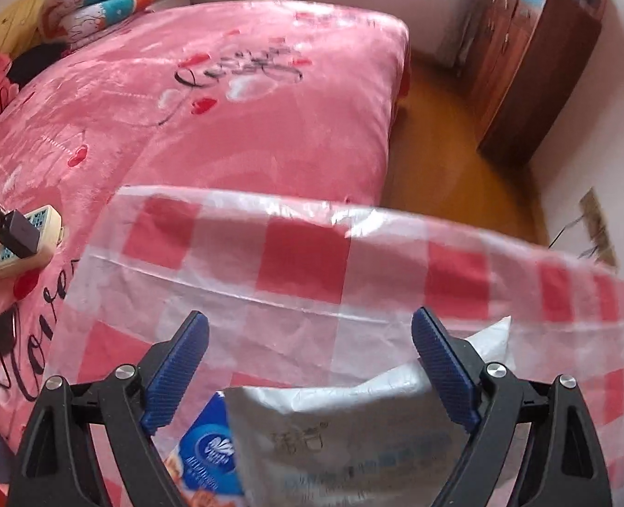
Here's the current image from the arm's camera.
Q1. distance from camera to the spot at 433,158, in metres? Answer in a sentence.
A1. The distance between the lens and the spot at 433,158 is 1.082 meters.

Q2. depth check: the spot at 490,157 beyond the spot at 284,129?
A2. Yes

Q3. Estimate the extra distance from the camera to the spot at 284,229 compared with the spot at 282,468. Answer in metres. Answer in a sentence.
A3. The spot at 284,229 is more remote from the camera than the spot at 282,468 by 0.107 meters.

Q4. Has the spot at 234,63 got more than 0.7 meters of space between it and the camera?
A4. No

Q5. The spot at 313,347 is how far from the camera, in metres? Answer in a sentence.
A5. From where the picture was taken, the spot at 313,347 is about 0.166 meters away.

Q6. distance from the spot at 490,157 to the spot at 284,229, in metres? Answer in a sentence.
A6. The straight-line distance between the spot at 490,157 and the spot at 284,229 is 1.392 meters.

Q7. If I drew a straight line from the spot at 284,129 to the spot at 282,468, how long would it be, in metres? Answer in a sentence.
A7. The real-world distance between the spot at 284,129 and the spot at 282,468 is approximately 0.403 meters.

